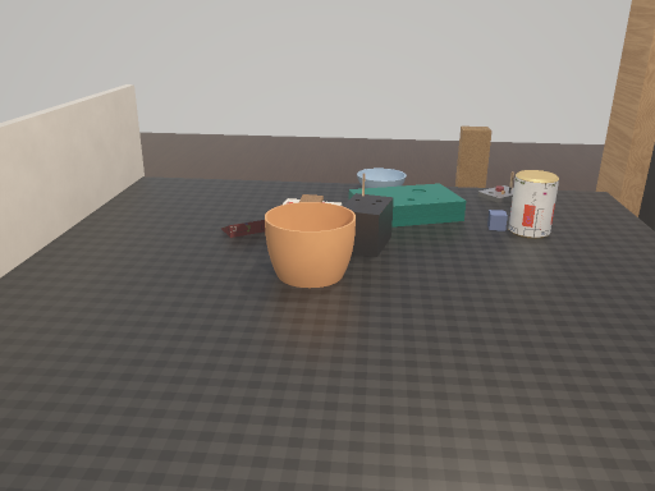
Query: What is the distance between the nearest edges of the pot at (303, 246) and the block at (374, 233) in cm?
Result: 3.1
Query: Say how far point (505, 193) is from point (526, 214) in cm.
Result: 24.2
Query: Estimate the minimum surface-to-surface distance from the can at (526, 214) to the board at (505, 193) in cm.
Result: 13.8
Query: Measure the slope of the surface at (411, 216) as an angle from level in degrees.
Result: 90
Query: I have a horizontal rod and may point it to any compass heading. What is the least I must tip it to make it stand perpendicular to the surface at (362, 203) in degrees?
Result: 90
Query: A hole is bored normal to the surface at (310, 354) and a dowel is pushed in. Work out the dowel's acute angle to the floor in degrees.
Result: 90
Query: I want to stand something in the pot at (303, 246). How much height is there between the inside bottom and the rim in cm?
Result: 9.0
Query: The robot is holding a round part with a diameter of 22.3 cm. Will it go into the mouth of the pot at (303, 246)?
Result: Nope
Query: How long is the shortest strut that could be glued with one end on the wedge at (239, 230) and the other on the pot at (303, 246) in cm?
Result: 13.7
